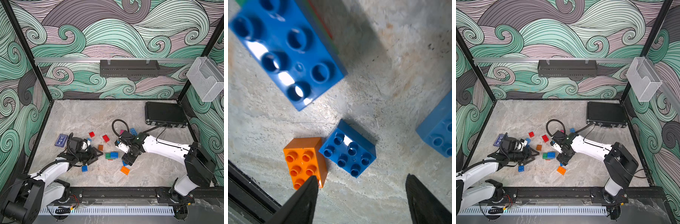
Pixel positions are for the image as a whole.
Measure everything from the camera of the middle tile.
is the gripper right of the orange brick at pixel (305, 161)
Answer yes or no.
Yes.
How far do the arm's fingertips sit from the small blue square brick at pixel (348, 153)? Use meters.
0.029
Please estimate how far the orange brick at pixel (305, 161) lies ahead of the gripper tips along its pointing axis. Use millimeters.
26
